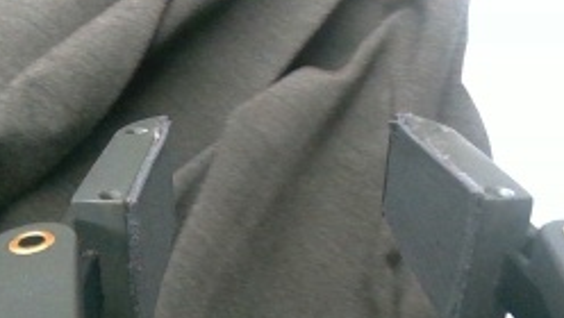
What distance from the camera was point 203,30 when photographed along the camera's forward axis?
193mm

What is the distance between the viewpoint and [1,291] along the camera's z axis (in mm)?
60

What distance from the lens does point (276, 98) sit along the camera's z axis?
170 mm

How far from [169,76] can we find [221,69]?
0.020 meters

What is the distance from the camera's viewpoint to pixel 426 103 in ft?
0.588

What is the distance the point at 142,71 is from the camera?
0.188 metres

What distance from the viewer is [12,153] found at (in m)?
0.156

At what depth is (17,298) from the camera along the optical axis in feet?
0.195

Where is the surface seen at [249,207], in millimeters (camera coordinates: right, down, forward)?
(-11, 16, 159)

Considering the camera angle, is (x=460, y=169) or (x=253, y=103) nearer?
(x=460, y=169)

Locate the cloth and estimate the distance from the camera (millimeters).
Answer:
(276, 235), 161 millimeters

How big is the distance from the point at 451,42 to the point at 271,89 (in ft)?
0.229

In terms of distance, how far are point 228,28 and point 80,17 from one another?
0.183 ft

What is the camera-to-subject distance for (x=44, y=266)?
0.212ft

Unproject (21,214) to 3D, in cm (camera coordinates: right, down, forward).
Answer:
(-9.0, 1.9, 16.4)

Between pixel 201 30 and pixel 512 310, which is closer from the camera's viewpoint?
pixel 512 310

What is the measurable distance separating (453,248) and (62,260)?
61 mm
